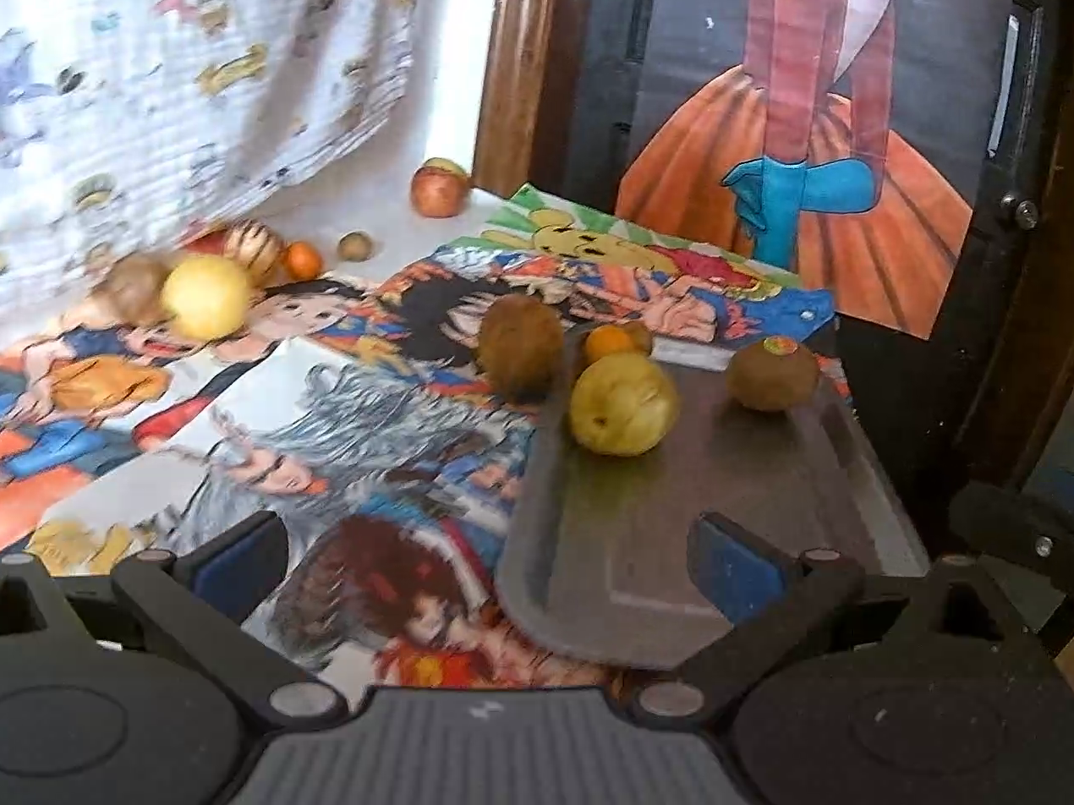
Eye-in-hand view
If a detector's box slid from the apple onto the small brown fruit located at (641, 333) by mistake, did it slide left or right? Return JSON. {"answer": "right"}
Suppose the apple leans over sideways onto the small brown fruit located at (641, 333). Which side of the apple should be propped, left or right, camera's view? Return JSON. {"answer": "right"}
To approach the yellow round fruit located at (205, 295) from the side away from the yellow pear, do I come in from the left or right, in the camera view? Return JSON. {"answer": "left"}
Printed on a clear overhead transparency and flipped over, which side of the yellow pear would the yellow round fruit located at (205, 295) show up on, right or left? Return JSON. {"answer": "right"}
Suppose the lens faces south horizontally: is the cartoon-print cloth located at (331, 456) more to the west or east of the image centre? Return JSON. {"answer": "east"}
